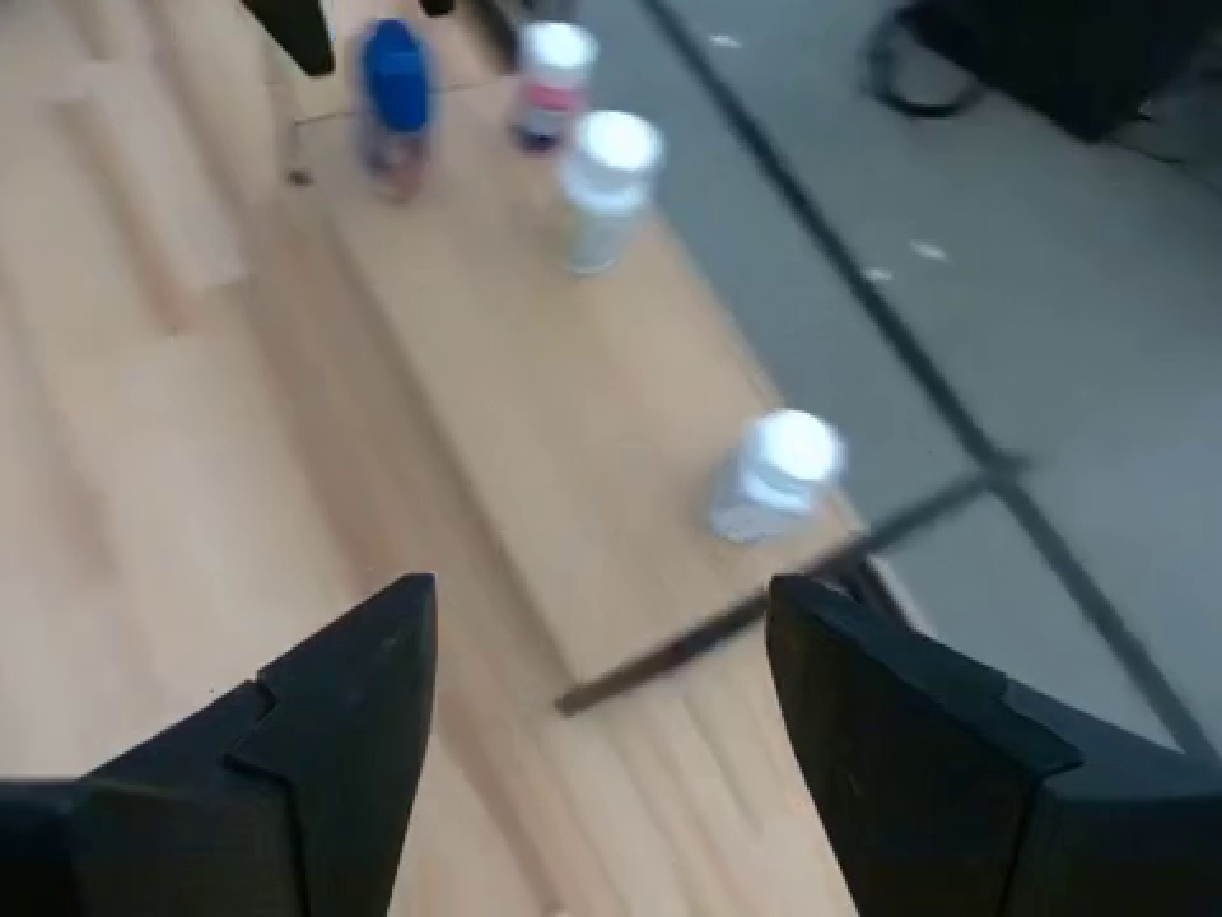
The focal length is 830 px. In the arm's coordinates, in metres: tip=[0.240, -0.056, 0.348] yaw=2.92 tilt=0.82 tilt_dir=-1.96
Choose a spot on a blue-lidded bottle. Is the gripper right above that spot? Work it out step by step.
Blue-lidded bottle: at (395, 77)
Where the gripper would land: (433, 797)
Error right in the image ≈ -0.048 m
Error up in the image ≈ 0.354 m
Image right, in the arm's axes = (cos(yaw), sin(yaw)) = (cos(2.92), sin(2.92)) = (-0.976, 0.220)
Image up, in the arm's axes = (-sin(yaw), cos(yaw)) = (-0.220, -0.976)
Move = error right · image right + error up · image up = -0.048 · (-0.976, 0.220) + 0.354 · (-0.220, -0.976) = (-0.031, -0.356) m
Target = tip + move = (0.240, -0.056) + (-0.031, -0.356) = (0.209, -0.412) m
Length of the move = √((-0.031)² + (-0.356)²) = 0.357 m
Lined up (within 0.02 m)? 0.357 ≥ 0.02, so no
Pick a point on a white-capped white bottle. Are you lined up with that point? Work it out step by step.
White-capped white bottle: at (780, 472)
Where the gripper would land: (433, 797)
Error right in the image ≈ 0.154 m
Error up in the image ≈ 0.142 m
Image right, in the arm's axes = (cos(yaw), sin(yaw)) = (cos(2.92), sin(2.92)) = (-0.976, 0.220)
Image up, in the arm's axes = (-sin(yaw), cos(yaw)) = (-0.220, -0.976)
Move = error right · image right + error up · image up = 0.154 · (-0.976, 0.220) + 0.142 · (-0.220, -0.976) = (-0.182, -0.105) m
Target = tip + move = (0.240, -0.056) + (-0.182, -0.105) = (0.058, -0.161) m
Length of the move = √((-0.182)² + (-0.105)²) = 0.210 m
Lined up (within 0.02 m)? 0.210 ≥ 0.02, so no
